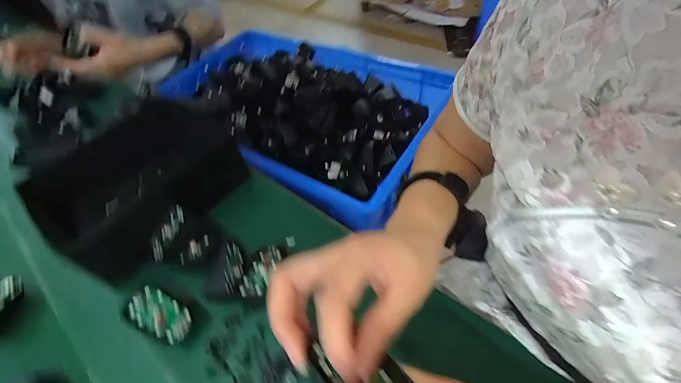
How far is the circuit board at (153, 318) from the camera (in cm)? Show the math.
Endpoints: (129, 297), (188, 334)
Actual size: about 7.5 cm
Apparent size = sqrt((188 - 129)^2 + (334 - 297)^2) = 70 px
Focal length: about 310 px
Depth = focal length * actual size / apparent size = 310 * 7.5 / 70 = 33.2 cm
